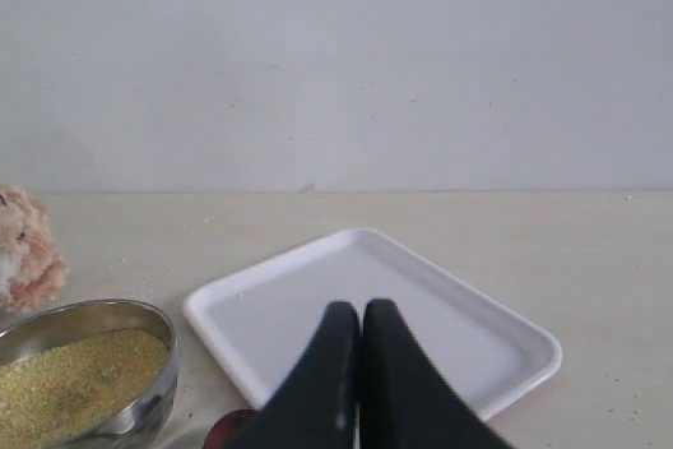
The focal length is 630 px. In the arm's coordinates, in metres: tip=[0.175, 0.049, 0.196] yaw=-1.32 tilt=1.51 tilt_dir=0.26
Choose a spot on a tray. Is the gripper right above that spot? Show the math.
Tray: at (255, 318)
Where the gripper would land: below the image
Gap right in the image: about -0.109 m
Gap up in the image: about 0.323 m
Image right, in the arm's axes = (cos(yaw), sin(yaw)) = (cos(-1.32), sin(-1.32)) = (0.248, -0.969)
Image up, in the arm's axes = (-sin(yaw), cos(yaw)) = (0.969, 0.248)
Move = gap right * image right + gap up * image up = -0.109 * (0.248, -0.969) + 0.323 * (0.969, 0.248) = (0.286, 0.186) m
Target = tip + move = (0.175, 0.049) + (0.286, 0.186) = (0.461, 0.235) m
Length of the move = sqrt(0.286^2 + 0.186^2) = 0.341 m
Lined up (within 0.02 m)? 0.341 >= 0.02, so no
